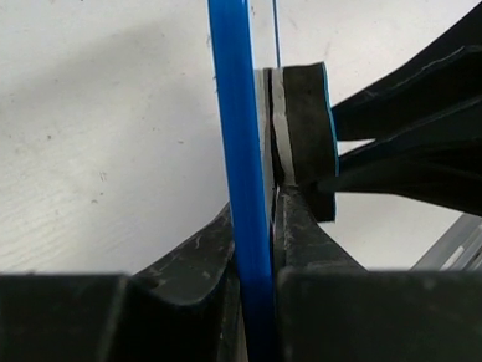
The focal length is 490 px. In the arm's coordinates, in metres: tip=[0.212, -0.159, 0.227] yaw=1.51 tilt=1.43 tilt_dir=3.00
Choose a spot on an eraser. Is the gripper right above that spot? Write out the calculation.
Eraser: pixel (306, 131)
Going straight down, the gripper lands at: (116, 312)
Error right in the picture ≈ 0.003 m
Error up in the picture ≈ 0.016 m
Picture right, in the arm's axes = (cos(yaw), sin(yaw)) = (cos(1.51), sin(1.51)) = (0.061, 0.998)
Picture up, in the arm's axes = (-sin(yaw), cos(yaw)) = (-0.998, 0.061)
Move = error right · picture right + error up · picture up = 0.003 · (0.061, 0.998) + 0.016 · (-0.998, 0.061) = (-0.016, 0.004) m
Target = tip + move = (0.212, -0.159) + (-0.016, 0.004) = (0.196, -0.155) m
Distance to move = √((-0.016)² + 0.004²) = 0.016 m
Lined up (within 0.02 m)? 0.016 < 0.02, so yes
